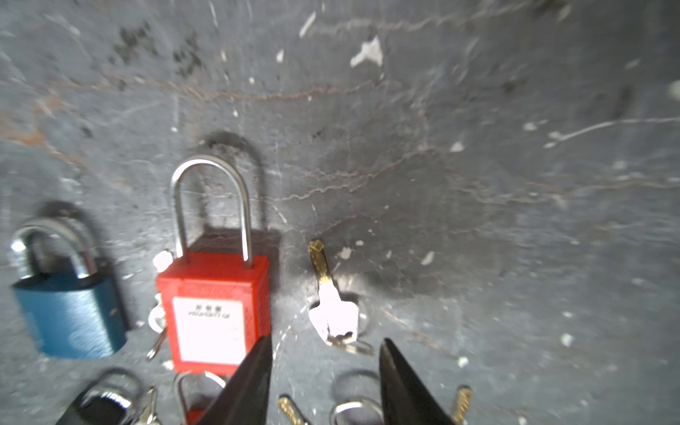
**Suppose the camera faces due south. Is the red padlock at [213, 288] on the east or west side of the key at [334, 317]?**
east

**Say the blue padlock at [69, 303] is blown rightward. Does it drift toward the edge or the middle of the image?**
the middle

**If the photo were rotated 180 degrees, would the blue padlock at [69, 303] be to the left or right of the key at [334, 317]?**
right

